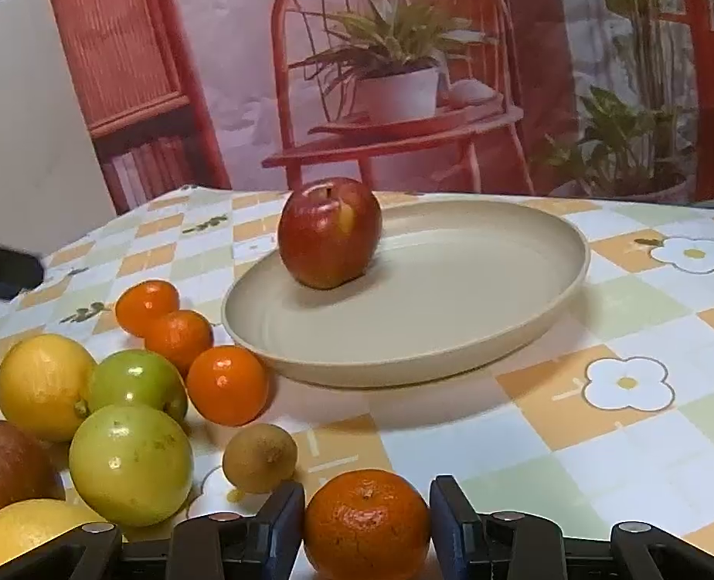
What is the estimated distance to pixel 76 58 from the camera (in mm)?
836

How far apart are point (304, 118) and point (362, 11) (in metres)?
0.207

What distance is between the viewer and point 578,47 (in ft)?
3.092

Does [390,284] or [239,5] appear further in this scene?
[239,5]

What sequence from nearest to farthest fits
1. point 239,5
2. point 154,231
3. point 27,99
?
point 154,231, point 239,5, point 27,99

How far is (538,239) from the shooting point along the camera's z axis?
328 mm

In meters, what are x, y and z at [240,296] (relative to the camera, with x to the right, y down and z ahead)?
(-0.067, 0.003, 0.327)

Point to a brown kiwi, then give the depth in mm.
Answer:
[260, 457], 197 mm

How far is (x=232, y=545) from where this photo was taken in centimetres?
9.7

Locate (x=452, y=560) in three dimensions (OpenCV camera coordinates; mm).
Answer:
(18, 51, 101)

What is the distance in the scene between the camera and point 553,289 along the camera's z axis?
0.924 feet

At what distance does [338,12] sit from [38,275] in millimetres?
776

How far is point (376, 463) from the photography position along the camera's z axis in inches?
8.28

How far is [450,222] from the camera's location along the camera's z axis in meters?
0.379

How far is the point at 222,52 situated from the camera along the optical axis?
877 millimetres

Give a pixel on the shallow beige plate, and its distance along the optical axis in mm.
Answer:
[549, 272], 302 mm

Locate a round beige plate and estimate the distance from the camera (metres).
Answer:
(471,310), 0.290 metres

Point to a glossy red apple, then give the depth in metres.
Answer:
[328,233], 0.324 metres

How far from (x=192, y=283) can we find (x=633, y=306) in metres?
0.307

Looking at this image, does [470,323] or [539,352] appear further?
[470,323]

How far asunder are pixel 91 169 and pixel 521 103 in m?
0.927
